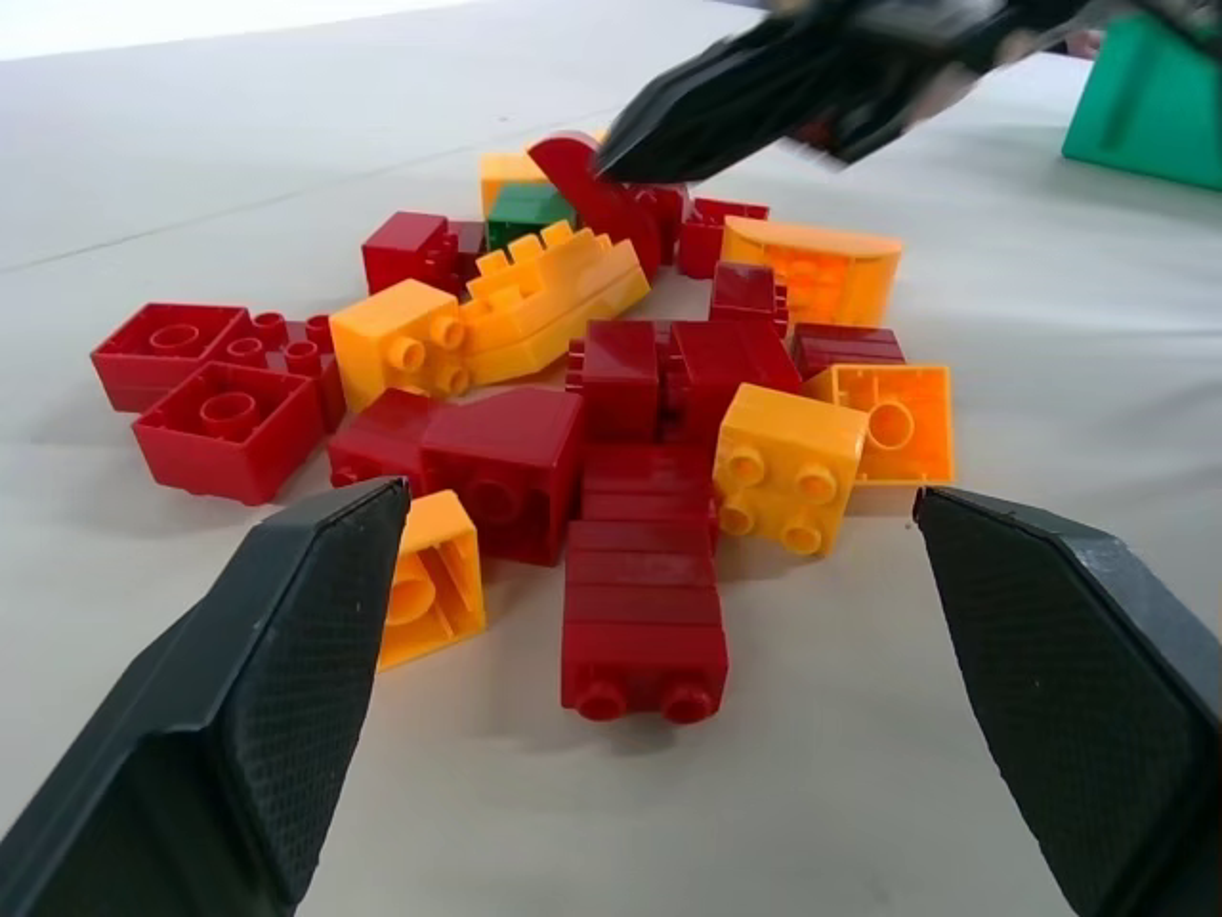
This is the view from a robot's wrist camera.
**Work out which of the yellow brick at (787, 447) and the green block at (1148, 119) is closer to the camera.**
yellow brick

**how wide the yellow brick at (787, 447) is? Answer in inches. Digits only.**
1.2

